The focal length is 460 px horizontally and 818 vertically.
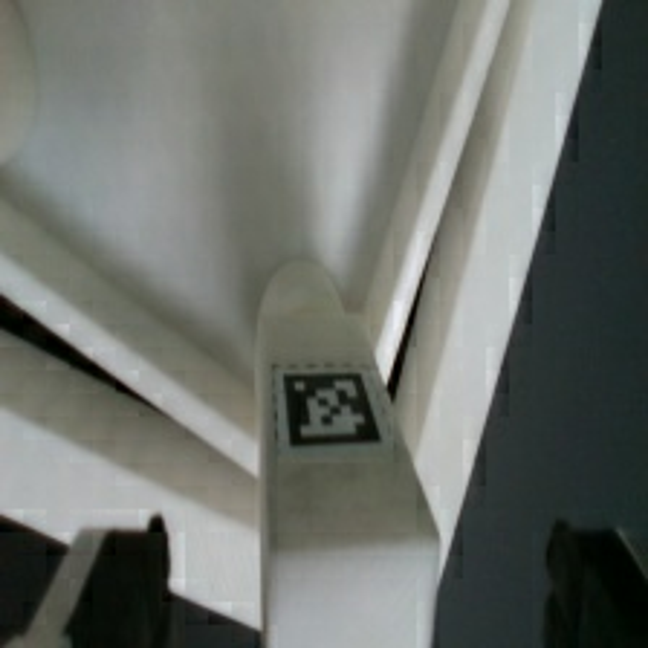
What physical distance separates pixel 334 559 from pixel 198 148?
0.104m

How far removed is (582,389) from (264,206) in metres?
0.137

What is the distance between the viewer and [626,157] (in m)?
0.177

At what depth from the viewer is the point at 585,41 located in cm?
13.8

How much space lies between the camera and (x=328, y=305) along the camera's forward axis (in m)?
0.149

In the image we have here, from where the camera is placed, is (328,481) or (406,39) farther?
(406,39)

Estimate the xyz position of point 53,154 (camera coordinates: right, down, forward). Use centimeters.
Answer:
(-8.9, -3.0, 14.8)

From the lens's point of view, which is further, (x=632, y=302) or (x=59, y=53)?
(x=632, y=302)

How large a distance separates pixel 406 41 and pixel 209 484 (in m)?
0.108

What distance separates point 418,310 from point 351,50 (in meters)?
0.055

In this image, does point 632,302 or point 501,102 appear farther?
point 632,302

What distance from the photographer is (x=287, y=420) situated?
0.327ft

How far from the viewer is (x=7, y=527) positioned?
17.2 cm

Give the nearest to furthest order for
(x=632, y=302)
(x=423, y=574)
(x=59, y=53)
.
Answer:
(x=423, y=574)
(x=59, y=53)
(x=632, y=302)

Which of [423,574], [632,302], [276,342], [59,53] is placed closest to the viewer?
[423,574]

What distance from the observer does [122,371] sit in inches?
5.51

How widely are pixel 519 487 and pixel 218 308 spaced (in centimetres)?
13.1

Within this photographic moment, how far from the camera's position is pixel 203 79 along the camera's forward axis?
15.1cm

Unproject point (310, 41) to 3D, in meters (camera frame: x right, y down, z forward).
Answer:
(-0.006, -0.052, 0.153)

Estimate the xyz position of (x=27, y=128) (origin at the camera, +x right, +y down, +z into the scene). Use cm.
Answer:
(-9.6, -3.4, 14.6)

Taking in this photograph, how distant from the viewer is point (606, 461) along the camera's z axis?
0.197 meters

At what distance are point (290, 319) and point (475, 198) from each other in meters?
0.061

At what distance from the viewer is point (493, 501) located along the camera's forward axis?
194mm
